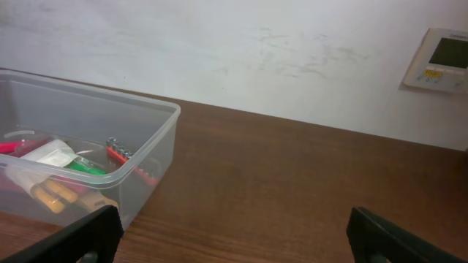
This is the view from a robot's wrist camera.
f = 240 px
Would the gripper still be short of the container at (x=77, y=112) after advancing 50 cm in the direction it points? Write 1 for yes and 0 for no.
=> 0
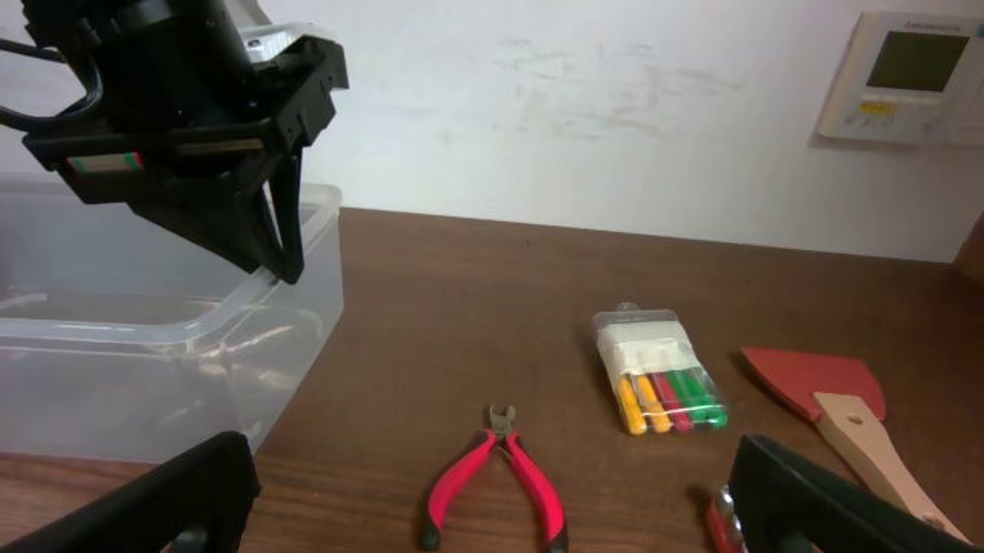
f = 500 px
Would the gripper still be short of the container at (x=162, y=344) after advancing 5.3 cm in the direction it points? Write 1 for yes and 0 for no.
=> 1
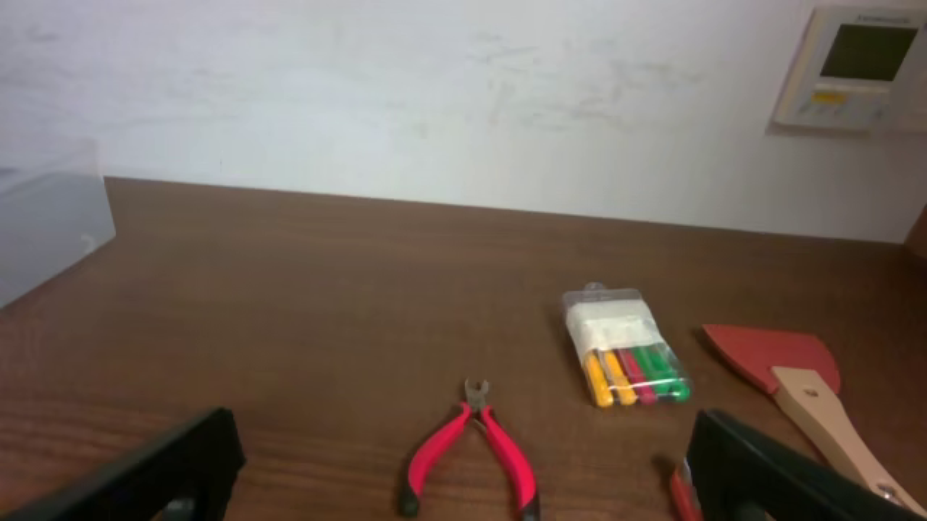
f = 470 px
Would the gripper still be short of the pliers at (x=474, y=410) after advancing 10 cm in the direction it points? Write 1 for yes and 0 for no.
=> 1
